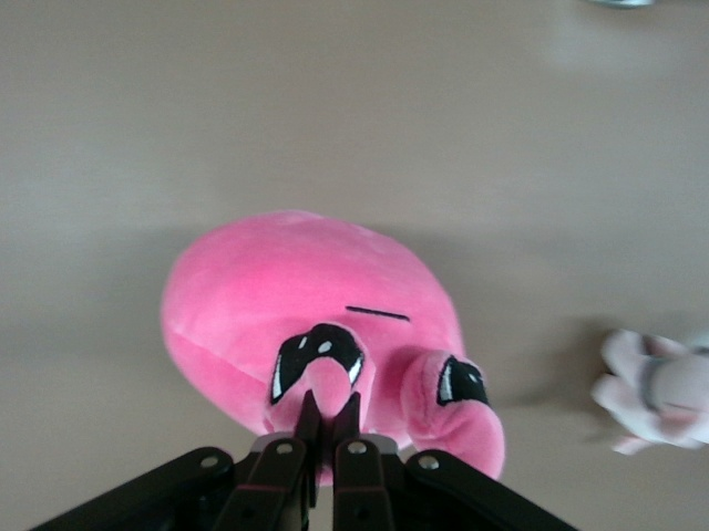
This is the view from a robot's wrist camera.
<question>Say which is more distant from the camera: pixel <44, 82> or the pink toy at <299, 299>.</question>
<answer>Pixel <44, 82>.</answer>
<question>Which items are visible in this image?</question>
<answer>A bright pink plush toy, a pale pink-and-white plush, part of a shiny bluish object, and a black gripper are visible.</answer>
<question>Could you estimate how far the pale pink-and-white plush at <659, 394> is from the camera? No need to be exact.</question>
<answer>Around 0.42 meters.</answer>
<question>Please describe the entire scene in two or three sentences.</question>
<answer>A bright pink plush toy with black-and-white embroidered details lies on a plain, light greyish surface, directly in front of a black gripper. A smaller pale pink-and-white plush with a grey band is partly visible at the right edge. A small part of a shiny, bluish object appears at the top right edge.</answer>
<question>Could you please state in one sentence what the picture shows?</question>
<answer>The picture shows a black gripper in front of a bright pink plush toy on a plain, light surface, with a paler plush off to the right.</answer>
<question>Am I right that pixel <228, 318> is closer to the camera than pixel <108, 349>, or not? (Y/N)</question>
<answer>Y.</answer>
